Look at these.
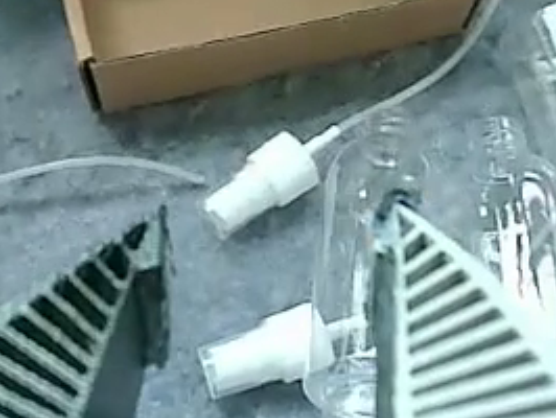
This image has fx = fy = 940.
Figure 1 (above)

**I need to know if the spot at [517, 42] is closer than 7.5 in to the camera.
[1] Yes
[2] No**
[2]

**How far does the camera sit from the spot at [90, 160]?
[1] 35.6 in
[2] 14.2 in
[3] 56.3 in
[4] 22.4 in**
[2]

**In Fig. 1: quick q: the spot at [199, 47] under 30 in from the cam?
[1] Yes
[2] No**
[1]

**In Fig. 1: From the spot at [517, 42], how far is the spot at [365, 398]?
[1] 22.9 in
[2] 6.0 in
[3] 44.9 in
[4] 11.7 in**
[2]

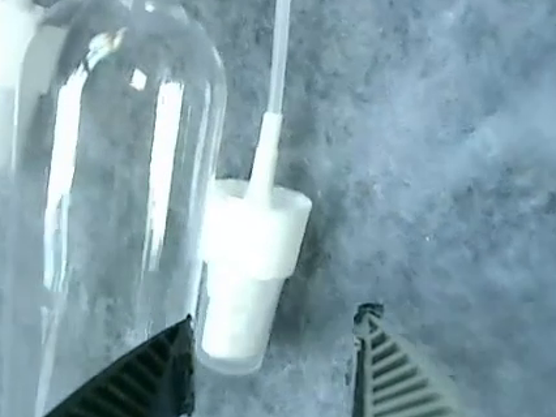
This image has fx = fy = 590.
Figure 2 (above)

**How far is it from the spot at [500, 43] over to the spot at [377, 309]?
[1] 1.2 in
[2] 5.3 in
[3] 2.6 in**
[3]

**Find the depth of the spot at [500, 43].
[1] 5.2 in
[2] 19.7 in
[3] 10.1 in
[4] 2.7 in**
[1]

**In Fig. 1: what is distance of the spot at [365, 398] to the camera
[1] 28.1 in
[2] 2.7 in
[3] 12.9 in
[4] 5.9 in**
[3]

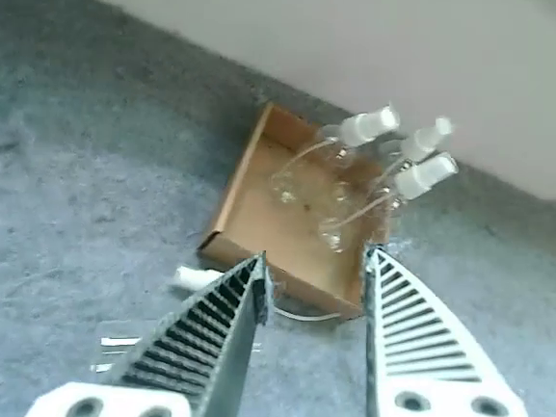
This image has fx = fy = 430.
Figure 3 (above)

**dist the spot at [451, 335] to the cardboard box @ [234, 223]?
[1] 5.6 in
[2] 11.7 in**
[2]

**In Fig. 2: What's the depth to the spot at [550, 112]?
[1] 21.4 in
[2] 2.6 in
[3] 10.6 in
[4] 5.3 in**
[4]

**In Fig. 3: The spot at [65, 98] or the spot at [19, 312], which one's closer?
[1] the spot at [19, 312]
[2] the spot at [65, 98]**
[1]

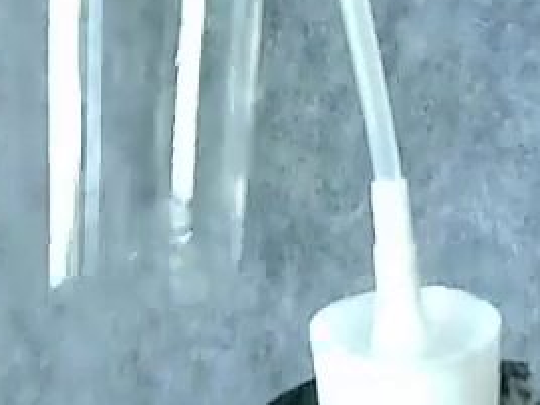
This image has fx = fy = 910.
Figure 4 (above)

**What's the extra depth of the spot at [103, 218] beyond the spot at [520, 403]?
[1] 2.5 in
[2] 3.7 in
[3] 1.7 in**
[2]

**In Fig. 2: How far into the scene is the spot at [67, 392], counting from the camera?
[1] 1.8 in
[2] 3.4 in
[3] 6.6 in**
[3]

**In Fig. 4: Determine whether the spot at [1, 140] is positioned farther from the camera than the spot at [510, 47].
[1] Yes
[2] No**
[1]

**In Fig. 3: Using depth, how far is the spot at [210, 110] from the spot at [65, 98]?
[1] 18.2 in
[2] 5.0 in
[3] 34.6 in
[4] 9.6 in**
[2]

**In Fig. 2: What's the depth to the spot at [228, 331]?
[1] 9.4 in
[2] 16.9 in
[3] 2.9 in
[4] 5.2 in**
[4]

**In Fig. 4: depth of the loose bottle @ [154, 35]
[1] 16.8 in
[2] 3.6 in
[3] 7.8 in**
[3]

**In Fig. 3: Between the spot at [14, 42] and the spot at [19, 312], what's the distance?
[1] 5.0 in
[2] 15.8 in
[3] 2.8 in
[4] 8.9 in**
[4]

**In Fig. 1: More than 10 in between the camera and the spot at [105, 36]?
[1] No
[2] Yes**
[2]

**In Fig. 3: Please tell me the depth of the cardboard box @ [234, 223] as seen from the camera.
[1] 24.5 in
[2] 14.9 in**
[2]

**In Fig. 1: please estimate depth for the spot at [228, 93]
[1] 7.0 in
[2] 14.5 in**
[2]

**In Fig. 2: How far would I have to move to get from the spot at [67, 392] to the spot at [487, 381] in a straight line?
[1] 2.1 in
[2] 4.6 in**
[2]

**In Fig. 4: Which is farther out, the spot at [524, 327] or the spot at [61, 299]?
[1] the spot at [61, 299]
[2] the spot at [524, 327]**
[1]

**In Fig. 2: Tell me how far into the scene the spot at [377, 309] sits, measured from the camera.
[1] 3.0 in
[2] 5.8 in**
[2]

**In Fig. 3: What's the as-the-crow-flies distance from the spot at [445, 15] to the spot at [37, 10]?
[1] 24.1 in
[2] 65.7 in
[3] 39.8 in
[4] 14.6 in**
[4]

